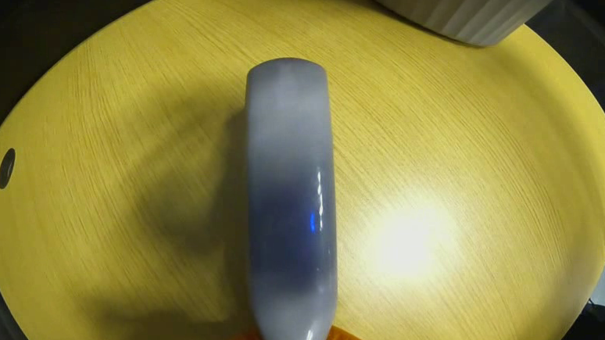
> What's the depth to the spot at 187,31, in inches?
6.5
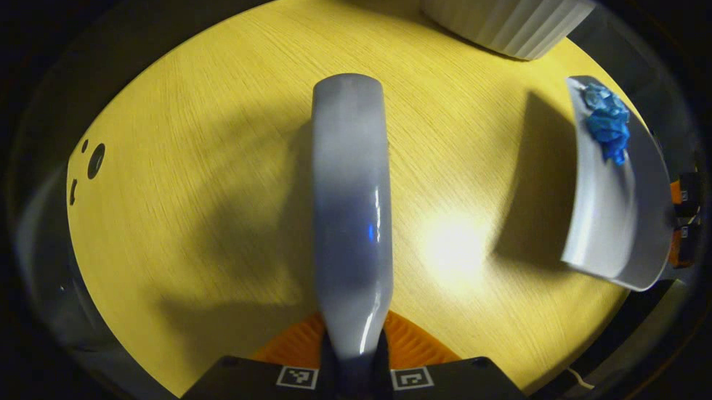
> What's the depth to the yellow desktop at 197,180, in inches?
5.5
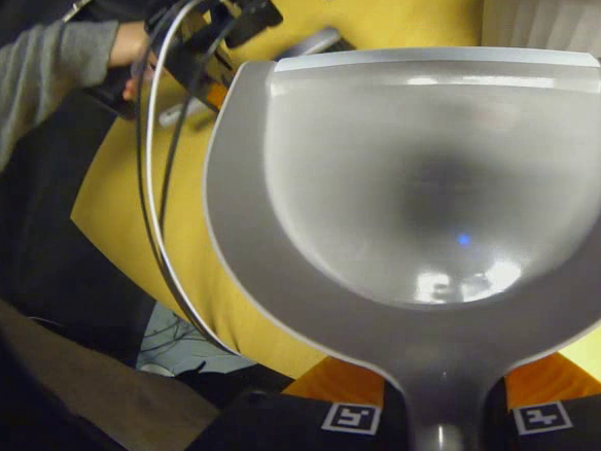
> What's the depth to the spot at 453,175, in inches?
5.1
